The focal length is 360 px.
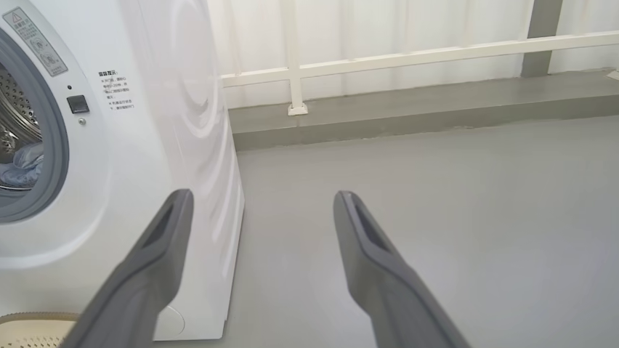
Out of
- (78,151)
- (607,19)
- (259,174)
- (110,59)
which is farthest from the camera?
(607,19)

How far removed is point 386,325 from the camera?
7.4 centimetres

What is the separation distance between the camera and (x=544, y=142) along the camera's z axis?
3.932 ft

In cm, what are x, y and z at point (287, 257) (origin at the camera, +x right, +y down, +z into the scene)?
(-5.4, 19.0, 81.2)

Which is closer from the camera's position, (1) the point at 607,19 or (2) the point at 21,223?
(2) the point at 21,223

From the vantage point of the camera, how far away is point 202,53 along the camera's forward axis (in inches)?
25.70

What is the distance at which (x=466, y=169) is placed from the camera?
3.576 ft

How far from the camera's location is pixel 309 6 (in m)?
1.319

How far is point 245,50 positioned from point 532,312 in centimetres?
119.5

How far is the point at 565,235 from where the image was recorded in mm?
831

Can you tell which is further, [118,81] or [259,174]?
[259,174]

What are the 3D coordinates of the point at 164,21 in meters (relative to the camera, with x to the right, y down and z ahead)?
(-0.195, -0.207, 0.455)

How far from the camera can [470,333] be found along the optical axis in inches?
24.25

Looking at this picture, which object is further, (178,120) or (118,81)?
(178,120)

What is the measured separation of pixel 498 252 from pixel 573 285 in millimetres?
133

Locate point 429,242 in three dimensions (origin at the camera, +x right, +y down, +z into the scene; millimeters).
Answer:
(257, 151, 837)

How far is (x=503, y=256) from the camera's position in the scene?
2.587ft

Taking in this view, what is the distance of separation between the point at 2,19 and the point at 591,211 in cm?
115.1

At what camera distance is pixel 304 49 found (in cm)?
138.9

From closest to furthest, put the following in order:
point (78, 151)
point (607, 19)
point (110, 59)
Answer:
point (110, 59)
point (78, 151)
point (607, 19)

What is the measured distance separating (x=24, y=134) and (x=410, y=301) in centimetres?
98.2

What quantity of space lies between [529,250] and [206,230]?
0.660 m

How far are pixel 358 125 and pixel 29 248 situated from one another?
104.2 cm
